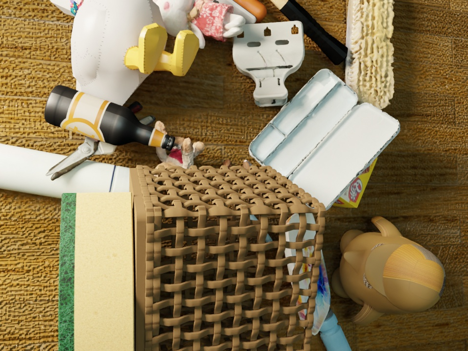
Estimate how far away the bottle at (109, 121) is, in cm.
65.9
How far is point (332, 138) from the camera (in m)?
0.736
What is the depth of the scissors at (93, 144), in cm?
68.5
